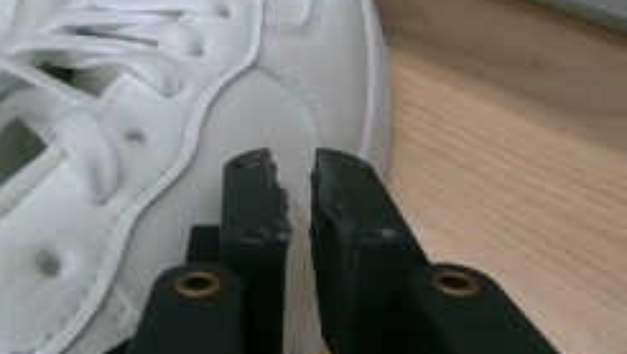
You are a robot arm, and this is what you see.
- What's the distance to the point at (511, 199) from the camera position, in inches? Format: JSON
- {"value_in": 6.9}
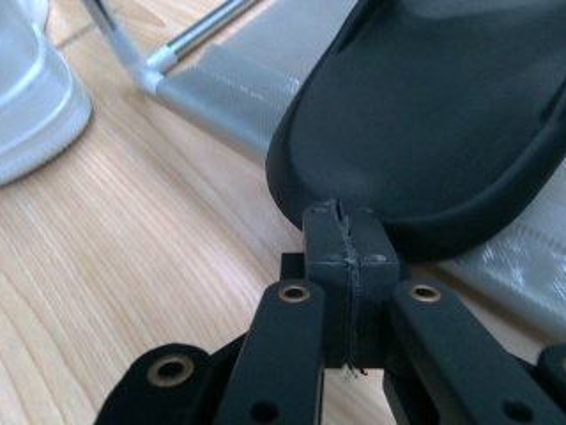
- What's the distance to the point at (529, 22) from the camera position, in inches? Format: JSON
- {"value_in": 5.0}
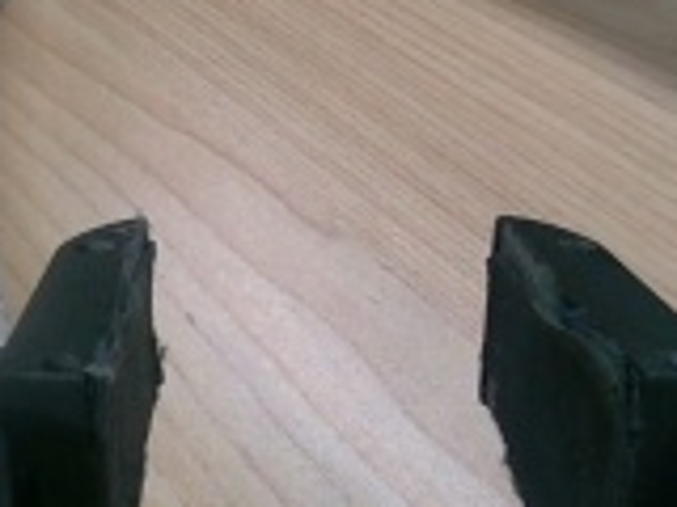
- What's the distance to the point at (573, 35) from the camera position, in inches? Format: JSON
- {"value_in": 8.5}
